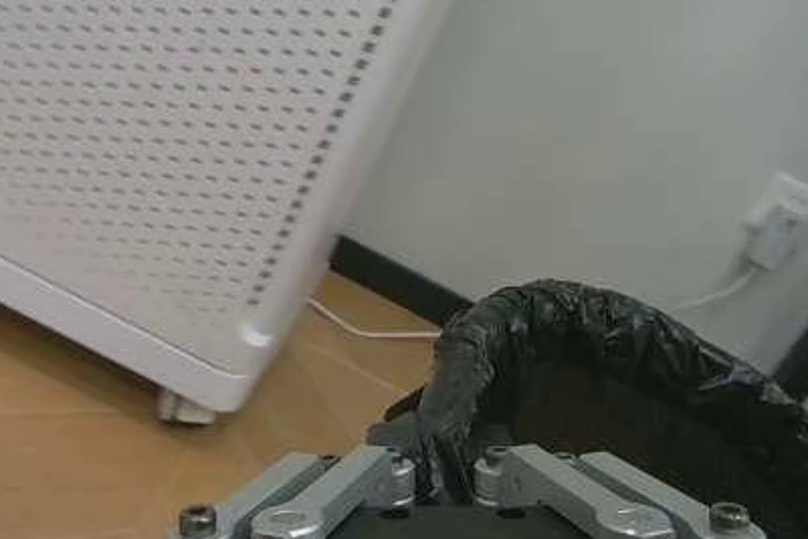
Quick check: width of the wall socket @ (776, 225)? 73mm
